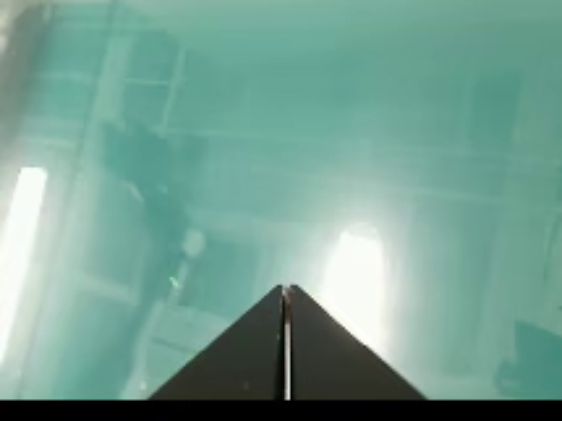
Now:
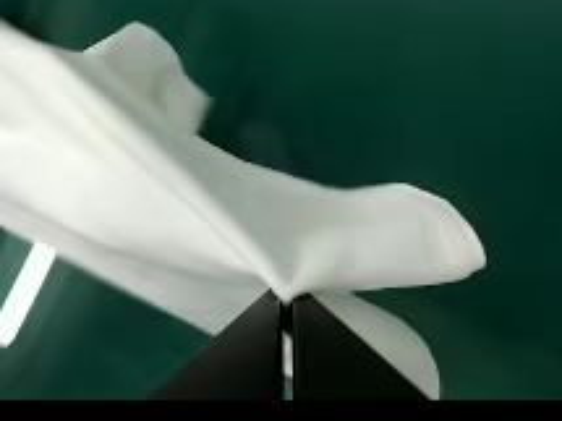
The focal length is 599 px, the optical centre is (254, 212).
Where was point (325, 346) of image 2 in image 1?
on the gripper
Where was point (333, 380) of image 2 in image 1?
on the gripper
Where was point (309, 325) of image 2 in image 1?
on the gripper
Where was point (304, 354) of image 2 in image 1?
on the gripper
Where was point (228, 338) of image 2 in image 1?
on the gripper
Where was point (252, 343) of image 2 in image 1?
on the gripper
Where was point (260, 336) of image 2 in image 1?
on the gripper
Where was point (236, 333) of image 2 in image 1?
on the gripper
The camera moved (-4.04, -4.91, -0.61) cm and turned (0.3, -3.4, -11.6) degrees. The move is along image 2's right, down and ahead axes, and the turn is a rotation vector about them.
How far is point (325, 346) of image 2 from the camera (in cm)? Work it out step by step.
Same point in image 1: it moves with the camera, so can't triangulate
Estimated depth ≈ 12.4 cm
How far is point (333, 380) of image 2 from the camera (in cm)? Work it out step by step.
Same point in image 1: it moves with the camera, so can't triangulate
Estimated depth ≈ 10.9 cm
